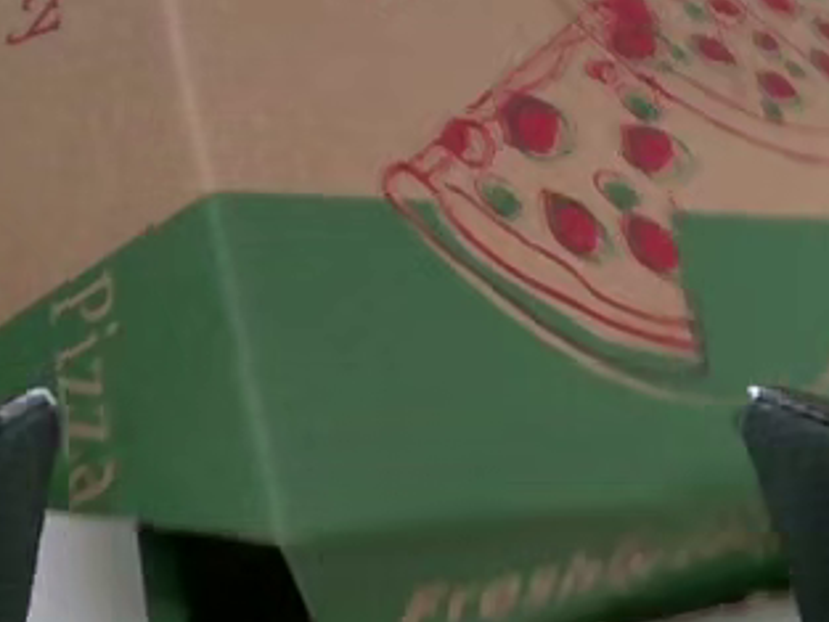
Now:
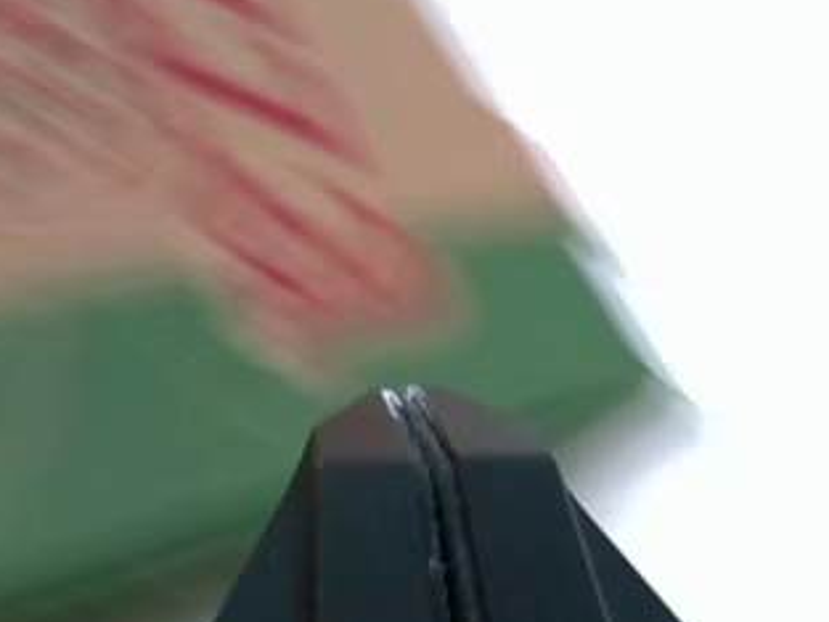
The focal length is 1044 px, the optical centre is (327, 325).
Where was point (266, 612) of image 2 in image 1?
on the gripper
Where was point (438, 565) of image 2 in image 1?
on the gripper
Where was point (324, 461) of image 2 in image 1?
on the gripper
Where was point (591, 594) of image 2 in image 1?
on the gripper
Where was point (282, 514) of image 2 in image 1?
on the gripper
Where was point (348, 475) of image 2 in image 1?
on the gripper
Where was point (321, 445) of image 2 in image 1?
on the gripper
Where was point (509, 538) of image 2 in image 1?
on the gripper
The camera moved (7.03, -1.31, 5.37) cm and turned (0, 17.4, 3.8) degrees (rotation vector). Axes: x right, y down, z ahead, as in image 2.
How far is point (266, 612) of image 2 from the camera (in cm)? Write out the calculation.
Match in image 1: it moves with the camera, so can't triangulate
Depth ~ 6.7 cm
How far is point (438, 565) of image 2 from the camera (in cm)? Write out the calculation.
Match in image 1: it moves with the camera, so can't triangulate
Depth ~ 6.8 cm
